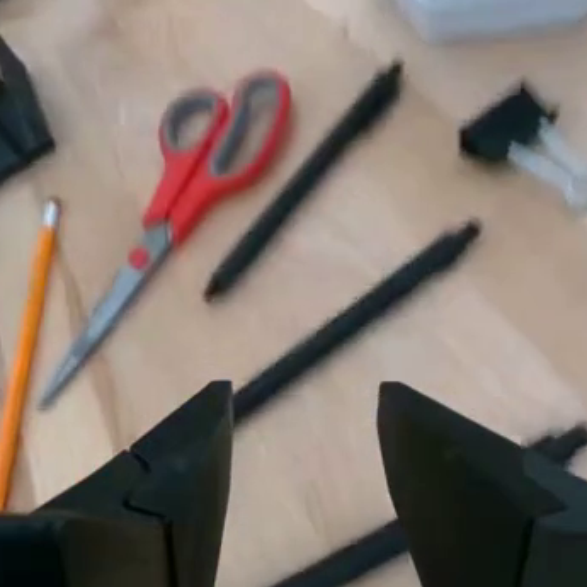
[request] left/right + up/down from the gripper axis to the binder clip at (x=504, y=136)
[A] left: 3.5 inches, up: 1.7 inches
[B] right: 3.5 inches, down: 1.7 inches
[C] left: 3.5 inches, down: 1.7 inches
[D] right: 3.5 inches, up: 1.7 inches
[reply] [D] right: 3.5 inches, up: 1.7 inches
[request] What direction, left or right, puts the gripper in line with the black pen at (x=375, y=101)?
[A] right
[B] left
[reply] [A] right
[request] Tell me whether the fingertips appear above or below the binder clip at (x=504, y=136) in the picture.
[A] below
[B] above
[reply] [A] below
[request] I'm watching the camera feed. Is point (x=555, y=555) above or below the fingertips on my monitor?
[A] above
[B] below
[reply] [B] below
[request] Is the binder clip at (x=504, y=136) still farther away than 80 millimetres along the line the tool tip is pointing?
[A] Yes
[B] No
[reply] [A] Yes
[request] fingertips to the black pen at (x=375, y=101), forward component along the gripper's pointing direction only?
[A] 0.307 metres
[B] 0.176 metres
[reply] [B] 0.176 metres
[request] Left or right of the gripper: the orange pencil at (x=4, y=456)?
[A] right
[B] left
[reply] [B] left
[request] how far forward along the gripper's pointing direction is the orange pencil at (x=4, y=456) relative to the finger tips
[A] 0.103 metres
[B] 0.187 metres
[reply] [A] 0.103 metres
